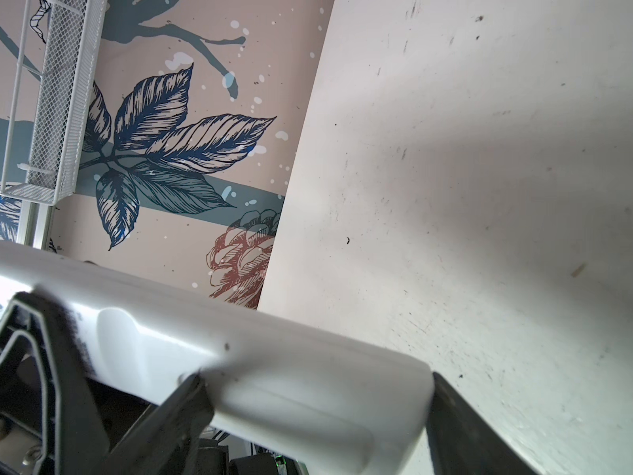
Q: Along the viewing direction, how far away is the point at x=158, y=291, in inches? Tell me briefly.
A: The point at x=158, y=291 has a depth from the camera of 4.0 inches.
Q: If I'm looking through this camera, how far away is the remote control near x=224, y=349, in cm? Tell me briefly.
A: The distance from the camera to the remote control near x=224, y=349 is 8.8 centimetres.
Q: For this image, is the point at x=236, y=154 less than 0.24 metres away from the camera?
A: no
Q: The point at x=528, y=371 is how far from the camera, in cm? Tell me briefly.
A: The point at x=528, y=371 appears at a camera distance of 14.8 centimetres.
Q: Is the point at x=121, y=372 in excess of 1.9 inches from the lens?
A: yes
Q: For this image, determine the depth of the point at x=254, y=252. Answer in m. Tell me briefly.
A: Relative to the camera, the point at x=254, y=252 sits at a depth of 0.583 metres.
